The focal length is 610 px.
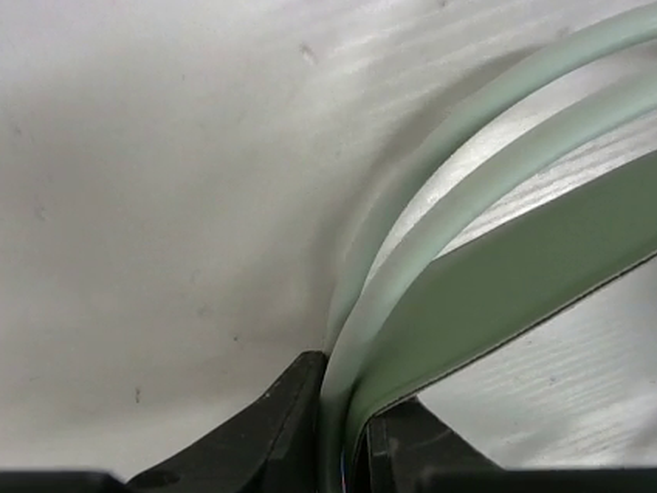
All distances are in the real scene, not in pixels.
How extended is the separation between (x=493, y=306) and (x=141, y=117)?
0.085 meters

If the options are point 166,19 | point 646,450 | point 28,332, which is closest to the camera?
point 166,19

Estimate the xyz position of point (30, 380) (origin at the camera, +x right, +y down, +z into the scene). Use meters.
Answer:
(-0.075, 0.034, 0.156)

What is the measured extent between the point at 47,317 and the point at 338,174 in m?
0.078

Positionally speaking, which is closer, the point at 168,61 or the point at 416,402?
the point at 416,402

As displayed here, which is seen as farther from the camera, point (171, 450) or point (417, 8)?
point (171, 450)

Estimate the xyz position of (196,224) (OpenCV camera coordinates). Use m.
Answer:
(-0.031, -0.005, 0.147)

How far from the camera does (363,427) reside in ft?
0.351

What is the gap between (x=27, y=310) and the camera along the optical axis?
0.150m

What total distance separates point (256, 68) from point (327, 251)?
46 mm

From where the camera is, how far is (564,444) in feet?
0.613

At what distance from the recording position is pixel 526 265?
0.105 metres

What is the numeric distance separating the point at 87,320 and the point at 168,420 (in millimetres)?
36

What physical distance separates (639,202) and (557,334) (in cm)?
8.2

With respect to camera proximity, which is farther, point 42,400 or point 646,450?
point 646,450

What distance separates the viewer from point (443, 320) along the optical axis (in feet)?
0.356

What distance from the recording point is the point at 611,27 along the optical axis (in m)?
0.131

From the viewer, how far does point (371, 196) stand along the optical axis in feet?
0.490

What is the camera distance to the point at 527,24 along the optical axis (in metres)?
0.139

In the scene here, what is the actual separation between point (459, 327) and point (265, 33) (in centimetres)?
7.5

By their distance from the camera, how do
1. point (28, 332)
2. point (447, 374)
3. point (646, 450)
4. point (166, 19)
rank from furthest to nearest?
1. point (646, 450)
2. point (28, 332)
3. point (166, 19)
4. point (447, 374)

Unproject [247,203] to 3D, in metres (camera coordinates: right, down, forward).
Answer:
(-0.019, -0.010, 0.147)

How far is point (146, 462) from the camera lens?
0.170 metres
